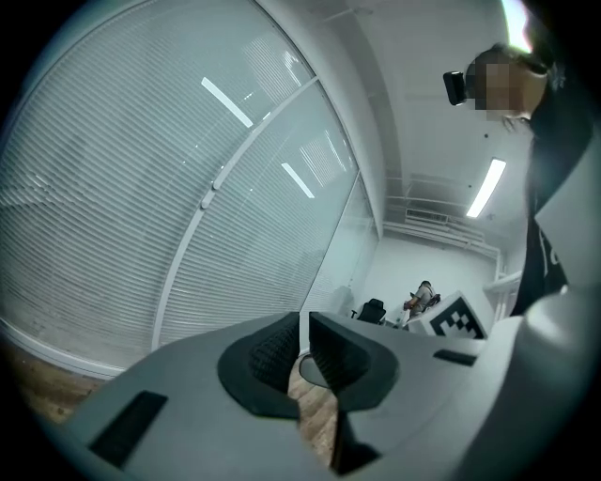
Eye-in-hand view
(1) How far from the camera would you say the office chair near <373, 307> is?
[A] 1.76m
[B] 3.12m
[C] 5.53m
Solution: [B]
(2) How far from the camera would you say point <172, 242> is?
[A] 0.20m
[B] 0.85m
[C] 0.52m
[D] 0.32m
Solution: [C]
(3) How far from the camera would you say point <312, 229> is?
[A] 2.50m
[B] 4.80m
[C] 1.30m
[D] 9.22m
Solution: [C]
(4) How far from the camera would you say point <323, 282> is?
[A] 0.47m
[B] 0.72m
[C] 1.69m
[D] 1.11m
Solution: [C]
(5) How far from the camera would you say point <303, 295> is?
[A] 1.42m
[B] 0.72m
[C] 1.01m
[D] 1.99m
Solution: [A]
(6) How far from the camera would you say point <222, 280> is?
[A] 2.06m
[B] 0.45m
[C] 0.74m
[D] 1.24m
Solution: [C]
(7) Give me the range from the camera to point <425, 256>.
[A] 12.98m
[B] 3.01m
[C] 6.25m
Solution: [B]
